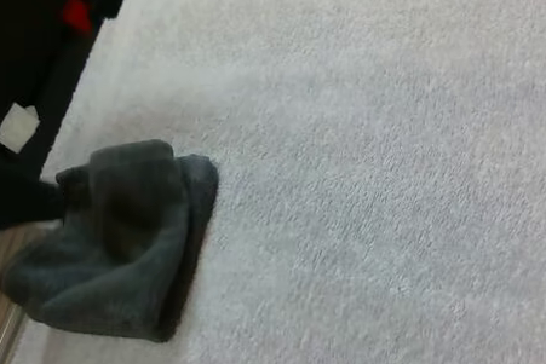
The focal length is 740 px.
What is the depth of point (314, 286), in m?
0.48
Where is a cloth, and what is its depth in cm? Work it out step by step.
Location: (113, 273)
Edge pixels: (80, 332), (138, 142)
Size in pixels = √((138 − 80)² + (332 − 142)²) = 199 px
Physical size ≈ 15.1 cm
Depth = focal length × physical size / size in pixels = 740 × 15.1 / 199 = 56.2 cm
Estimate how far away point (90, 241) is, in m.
0.58
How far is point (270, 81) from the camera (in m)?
0.57
